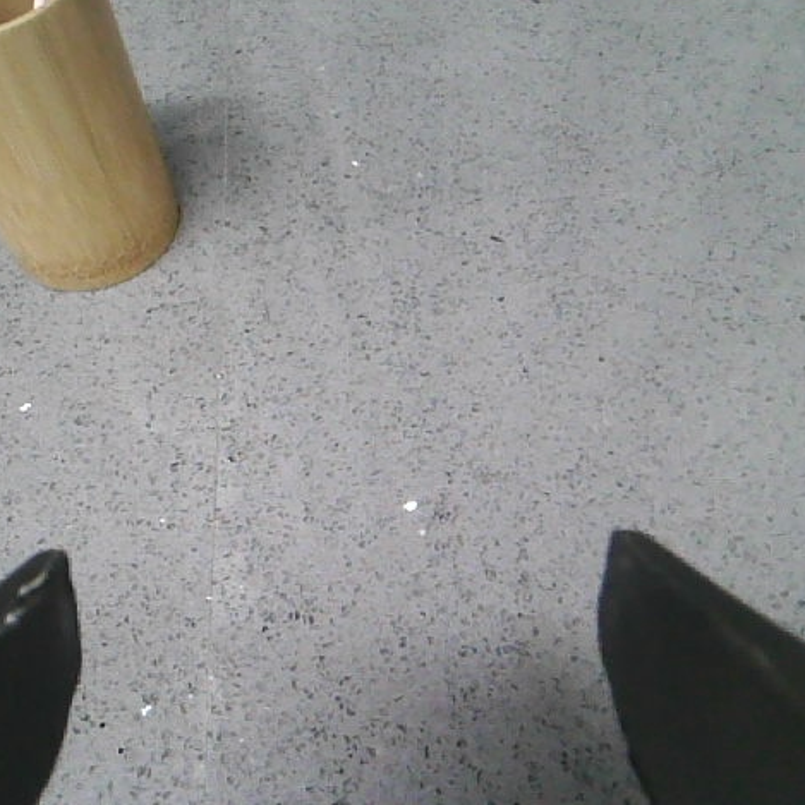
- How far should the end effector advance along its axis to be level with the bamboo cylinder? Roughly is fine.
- 20 cm
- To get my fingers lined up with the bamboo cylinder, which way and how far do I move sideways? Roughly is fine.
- Left: 11 cm
